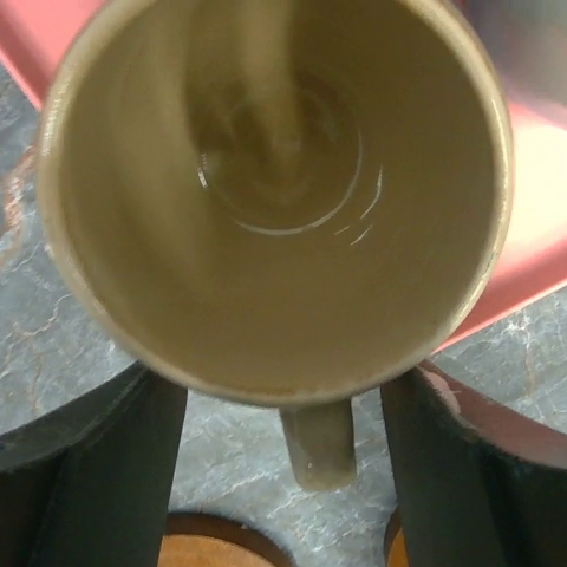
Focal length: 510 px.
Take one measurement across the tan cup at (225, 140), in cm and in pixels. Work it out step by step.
True span ≈ 8.0 cm
Edge pixels: (78, 37), (470, 311)
Span in the image = √((470 - 78)² + (311 - 37)²) = 478 px
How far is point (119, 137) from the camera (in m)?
0.103
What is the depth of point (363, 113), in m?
0.137
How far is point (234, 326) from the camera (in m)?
0.118
